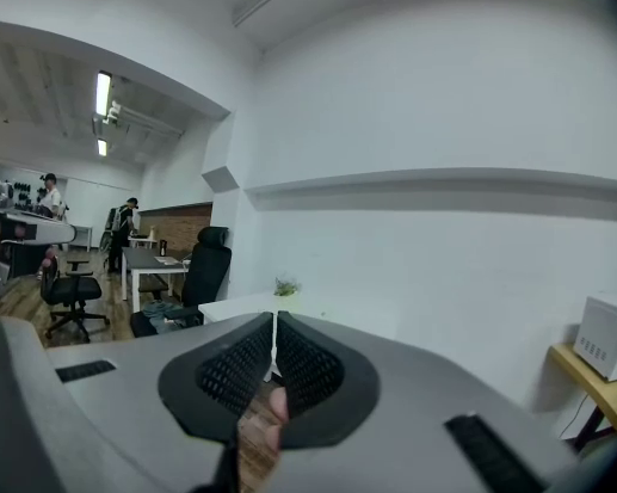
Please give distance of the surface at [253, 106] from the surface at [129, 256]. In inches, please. 77.6 inches
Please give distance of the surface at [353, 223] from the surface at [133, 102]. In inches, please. 159.0 inches
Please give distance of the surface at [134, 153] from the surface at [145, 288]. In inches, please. 198.8 inches
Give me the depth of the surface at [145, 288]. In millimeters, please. 1034 millimeters
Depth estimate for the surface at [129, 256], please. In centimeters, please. 134.9 centimeters
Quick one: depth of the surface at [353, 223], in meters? 1.018 meters
